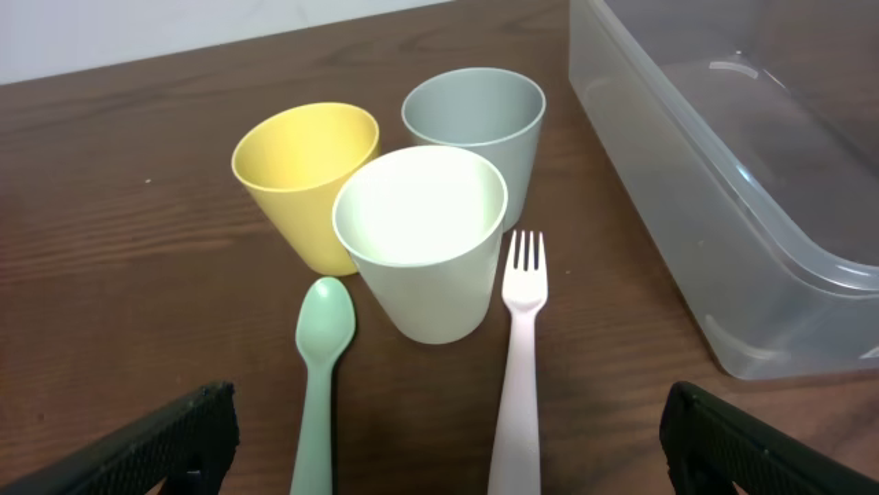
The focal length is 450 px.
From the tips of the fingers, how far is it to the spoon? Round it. Distance from the claw tips to the spoon is estimated at 7 inches.
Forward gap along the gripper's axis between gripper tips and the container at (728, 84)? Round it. Along where the gripper points, the separation between its tips and the container is 13 inches.
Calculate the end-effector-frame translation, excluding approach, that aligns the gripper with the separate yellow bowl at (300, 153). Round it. Centering the claw on the separate yellow bowl means moving it 3 inches to the left and 0 inches up.
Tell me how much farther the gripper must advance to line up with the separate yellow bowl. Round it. Along where the gripper points, the separation between its tips and the separate yellow bowl is 8 inches.
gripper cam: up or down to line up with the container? In my own camera frame, to point at the container I have to go up.
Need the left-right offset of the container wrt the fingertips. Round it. The horizontal offset in the image from the tool tip to the container is 9 inches to the right.
